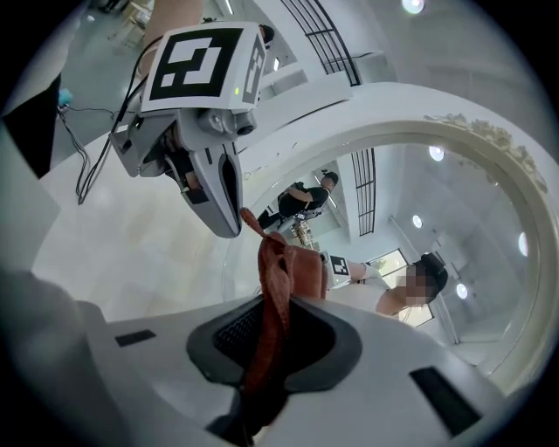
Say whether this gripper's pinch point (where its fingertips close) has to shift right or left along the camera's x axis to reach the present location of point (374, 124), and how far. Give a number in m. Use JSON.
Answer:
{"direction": "right", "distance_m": 0.241}

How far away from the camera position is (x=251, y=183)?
1.050ft

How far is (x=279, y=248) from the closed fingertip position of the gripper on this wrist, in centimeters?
3.7

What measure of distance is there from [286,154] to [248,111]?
26.0 centimetres

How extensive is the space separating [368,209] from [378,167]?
196.7cm

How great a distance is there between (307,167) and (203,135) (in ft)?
0.987

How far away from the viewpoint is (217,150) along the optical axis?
0.103 metres

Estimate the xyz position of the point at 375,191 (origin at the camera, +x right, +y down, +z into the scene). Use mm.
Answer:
(3744, -1380, 4395)

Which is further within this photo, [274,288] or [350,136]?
[350,136]

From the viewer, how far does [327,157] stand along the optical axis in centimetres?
31.8

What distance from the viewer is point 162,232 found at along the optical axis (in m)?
0.232

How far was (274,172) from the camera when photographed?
0.320m

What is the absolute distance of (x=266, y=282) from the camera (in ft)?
0.331

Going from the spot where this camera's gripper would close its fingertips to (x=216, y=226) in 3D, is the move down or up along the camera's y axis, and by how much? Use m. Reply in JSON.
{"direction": "up", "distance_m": 0.053}

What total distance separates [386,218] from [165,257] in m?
7.654

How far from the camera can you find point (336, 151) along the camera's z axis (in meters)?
0.305

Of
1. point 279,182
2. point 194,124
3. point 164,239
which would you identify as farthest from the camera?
point 279,182

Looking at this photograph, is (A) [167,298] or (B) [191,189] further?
(A) [167,298]

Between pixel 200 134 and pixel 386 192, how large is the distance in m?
6.307

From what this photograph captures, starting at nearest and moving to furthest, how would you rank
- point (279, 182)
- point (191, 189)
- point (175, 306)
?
point (191, 189), point (175, 306), point (279, 182)

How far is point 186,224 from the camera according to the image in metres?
0.295

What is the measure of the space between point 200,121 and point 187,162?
1.25 inches

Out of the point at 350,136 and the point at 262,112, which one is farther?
the point at 262,112

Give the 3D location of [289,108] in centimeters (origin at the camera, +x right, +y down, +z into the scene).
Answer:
(8.4, -96.6, 86.1)

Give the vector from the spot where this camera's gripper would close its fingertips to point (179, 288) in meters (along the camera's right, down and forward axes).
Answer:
(-0.190, 0.069, 0.104)

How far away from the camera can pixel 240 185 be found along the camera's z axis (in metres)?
0.160

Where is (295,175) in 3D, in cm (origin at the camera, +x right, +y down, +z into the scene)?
(4.4, -13.9, 33.7)
